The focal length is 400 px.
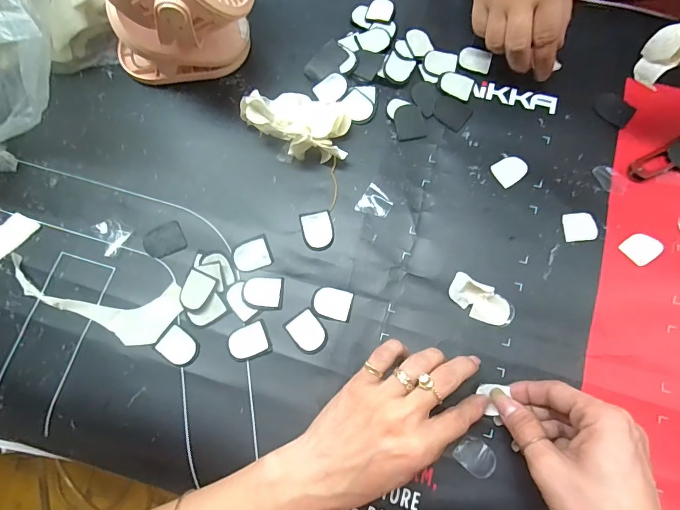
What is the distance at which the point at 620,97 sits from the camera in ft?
1.22

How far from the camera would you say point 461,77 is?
1.237ft

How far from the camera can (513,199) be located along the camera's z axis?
349 mm

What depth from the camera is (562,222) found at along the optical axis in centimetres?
34.0

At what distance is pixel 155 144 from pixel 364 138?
7.73 inches

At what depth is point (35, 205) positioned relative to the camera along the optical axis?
0.36 m

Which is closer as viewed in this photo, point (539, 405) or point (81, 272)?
point (539, 405)

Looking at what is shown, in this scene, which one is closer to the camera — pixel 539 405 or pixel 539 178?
pixel 539 405

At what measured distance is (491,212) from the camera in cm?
34.5

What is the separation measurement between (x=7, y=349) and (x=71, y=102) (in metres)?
0.23

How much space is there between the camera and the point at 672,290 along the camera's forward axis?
1.059 feet

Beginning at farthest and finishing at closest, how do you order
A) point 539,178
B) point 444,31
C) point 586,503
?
point 444,31 → point 539,178 → point 586,503

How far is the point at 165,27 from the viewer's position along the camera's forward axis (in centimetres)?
29.2

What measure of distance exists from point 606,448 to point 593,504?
3.1cm

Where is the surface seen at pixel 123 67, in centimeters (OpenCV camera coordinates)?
(-21.0, -18.2, 38.7)

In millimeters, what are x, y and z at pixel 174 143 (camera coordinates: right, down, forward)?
(-155, -104, 373)

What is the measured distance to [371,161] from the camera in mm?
361

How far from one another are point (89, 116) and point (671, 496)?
1.910ft

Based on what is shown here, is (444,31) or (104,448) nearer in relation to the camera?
(104,448)

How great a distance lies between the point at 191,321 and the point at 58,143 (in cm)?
22.0

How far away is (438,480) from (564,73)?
37.8 cm

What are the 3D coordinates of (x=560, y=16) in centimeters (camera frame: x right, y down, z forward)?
(18.0, -19.5, 32.5)

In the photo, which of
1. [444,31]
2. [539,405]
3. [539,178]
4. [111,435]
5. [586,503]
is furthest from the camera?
[444,31]
